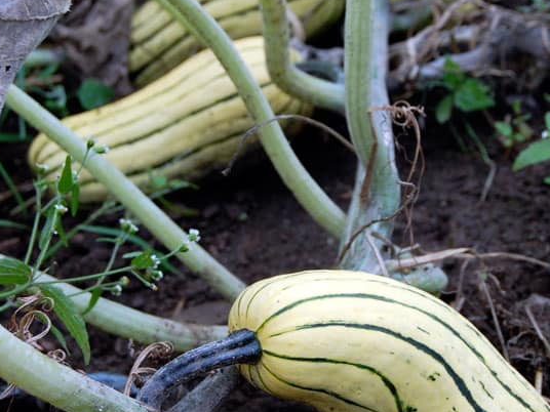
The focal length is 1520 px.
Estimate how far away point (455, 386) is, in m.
0.705
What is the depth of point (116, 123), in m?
1.037
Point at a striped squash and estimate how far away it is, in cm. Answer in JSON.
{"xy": [410, 389], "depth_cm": 70.2}
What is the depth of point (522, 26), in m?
1.023
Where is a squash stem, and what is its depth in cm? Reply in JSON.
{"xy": [239, 80], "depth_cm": 81.2}
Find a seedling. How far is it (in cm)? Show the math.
Position in the image: (461, 92)
Edges: (438, 82), (489, 107)
Apparent size = √((489 - 438)² + (107 - 82)²) = 57 px
Actual size ≈ 3.8 cm
Distance from the camera = focal length × actual size / apparent size = 1520 × 3.8 / 57 = 101.3 cm
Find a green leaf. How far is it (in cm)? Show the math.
Position in the image: (69, 318)
Edges: (46, 283), (89, 360)
Apparent size = √((89 - 46)² + (360 - 283)²) = 88 px
Actual size ≈ 3.9 cm
Distance from the camera = focal length × actual size / apparent size = 1520 × 3.9 / 88 = 67.4 cm
